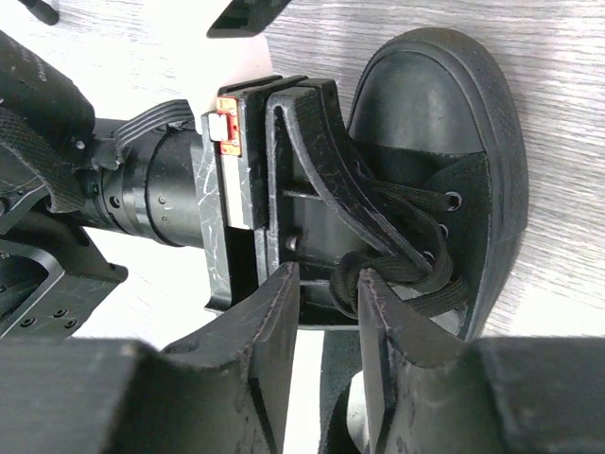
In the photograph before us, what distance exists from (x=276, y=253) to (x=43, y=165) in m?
0.092

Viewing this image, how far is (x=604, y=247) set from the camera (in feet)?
0.557

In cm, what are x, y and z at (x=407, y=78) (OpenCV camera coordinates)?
(4.4, -6.2, 16.7)

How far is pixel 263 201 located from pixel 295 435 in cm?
24.0

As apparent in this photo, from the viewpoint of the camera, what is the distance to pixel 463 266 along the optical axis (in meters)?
0.179

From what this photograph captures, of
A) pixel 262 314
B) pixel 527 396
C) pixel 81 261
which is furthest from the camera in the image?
pixel 81 261

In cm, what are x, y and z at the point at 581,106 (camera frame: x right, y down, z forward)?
(12.1, -5.2, 16.7)

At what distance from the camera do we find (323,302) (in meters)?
0.181

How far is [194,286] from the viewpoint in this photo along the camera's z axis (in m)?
0.370

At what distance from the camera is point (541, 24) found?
0.561ft

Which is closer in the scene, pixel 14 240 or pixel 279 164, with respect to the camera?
pixel 279 164

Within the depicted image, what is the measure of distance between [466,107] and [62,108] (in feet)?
0.510

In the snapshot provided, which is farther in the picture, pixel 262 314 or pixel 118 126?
pixel 118 126

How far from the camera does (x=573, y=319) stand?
0.599 feet

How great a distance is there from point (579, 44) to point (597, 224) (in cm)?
7.8

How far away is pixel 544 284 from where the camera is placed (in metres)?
0.188

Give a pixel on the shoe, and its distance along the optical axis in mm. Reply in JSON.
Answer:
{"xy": [423, 95], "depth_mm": 165}

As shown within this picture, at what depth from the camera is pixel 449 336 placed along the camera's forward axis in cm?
8.2
